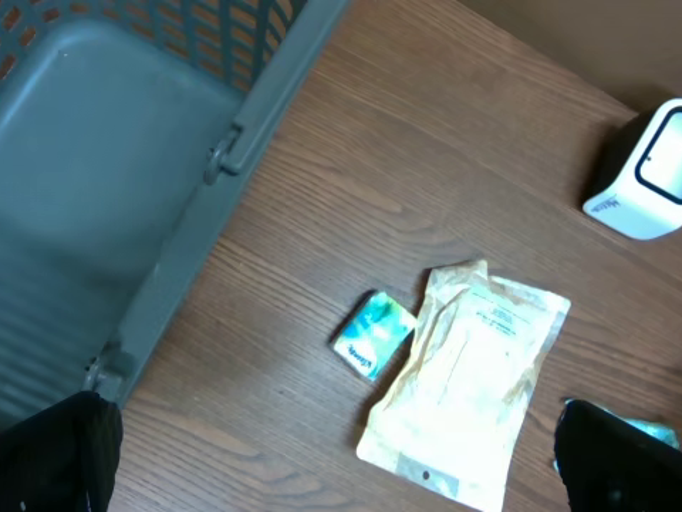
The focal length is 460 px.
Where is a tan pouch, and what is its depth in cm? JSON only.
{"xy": [466, 377], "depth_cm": 43.9}
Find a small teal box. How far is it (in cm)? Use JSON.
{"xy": [372, 337], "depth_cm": 43.7}
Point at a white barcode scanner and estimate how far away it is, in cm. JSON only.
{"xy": [665, 162], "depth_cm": 46.0}
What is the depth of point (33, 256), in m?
0.405
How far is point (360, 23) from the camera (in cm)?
51.2
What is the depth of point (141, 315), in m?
0.180
